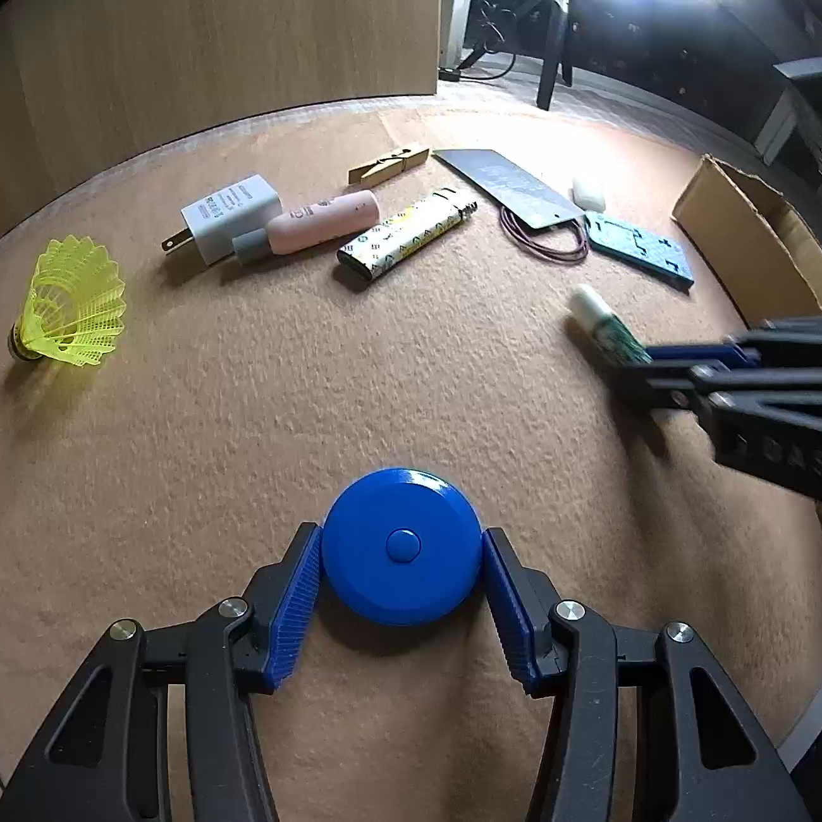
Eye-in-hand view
**Question:** I'd like to know the width of the blue round tape measure at (401, 537).
**Answer:** ~4.8 centimeters

**Question:** Who's closer to the camera, the blue round tape measure at (401, 537) or the clothespin at (373, 172)?
**Answer:** The blue round tape measure

